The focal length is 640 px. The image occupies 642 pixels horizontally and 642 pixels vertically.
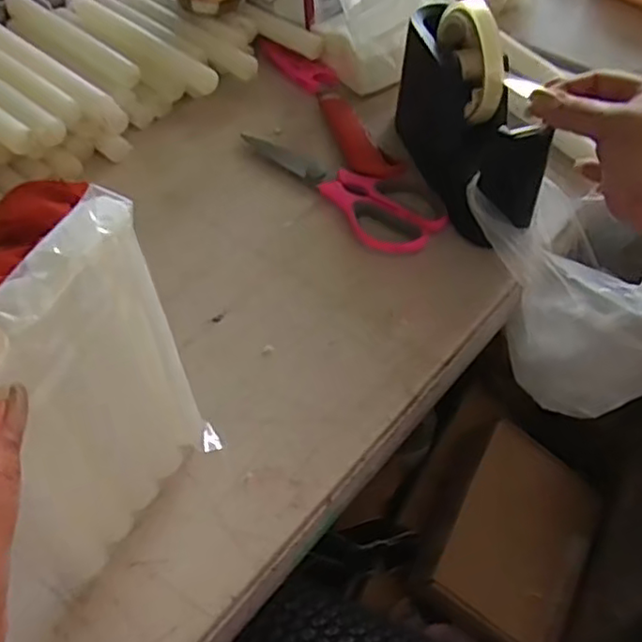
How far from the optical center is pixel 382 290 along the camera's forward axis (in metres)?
0.49

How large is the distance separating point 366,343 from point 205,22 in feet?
1.36

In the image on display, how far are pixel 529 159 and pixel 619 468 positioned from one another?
61.8 centimetres

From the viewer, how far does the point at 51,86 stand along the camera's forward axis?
0.52 m

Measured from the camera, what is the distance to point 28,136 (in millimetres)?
496

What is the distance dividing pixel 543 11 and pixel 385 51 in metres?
0.28

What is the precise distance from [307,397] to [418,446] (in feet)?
1.86

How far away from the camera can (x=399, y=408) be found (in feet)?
1.41

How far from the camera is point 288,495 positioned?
0.39 meters

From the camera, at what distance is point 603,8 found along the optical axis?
0.74 meters

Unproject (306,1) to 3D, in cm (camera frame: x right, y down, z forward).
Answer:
(-1.5, -32.3, 64.3)

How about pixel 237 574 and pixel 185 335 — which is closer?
pixel 237 574

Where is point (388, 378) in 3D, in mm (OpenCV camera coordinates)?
(47, 40, 441)

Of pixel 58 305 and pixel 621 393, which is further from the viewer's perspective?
pixel 621 393

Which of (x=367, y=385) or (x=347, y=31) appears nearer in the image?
(x=367, y=385)

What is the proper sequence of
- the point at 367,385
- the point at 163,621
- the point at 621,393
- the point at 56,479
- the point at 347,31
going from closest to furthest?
the point at 56,479, the point at 163,621, the point at 367,385, the point at 621,393, the point at 347,31

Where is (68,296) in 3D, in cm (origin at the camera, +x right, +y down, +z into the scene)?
(-9.2, -0.9, 23.1)

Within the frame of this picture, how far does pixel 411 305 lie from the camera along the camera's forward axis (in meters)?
0.47

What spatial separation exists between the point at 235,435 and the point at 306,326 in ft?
0.33

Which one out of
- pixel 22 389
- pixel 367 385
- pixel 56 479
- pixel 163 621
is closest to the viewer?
pixel 22 389

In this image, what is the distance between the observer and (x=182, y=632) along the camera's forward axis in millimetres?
350

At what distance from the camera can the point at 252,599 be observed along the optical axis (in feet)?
1.22

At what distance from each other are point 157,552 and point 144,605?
1.15 inches
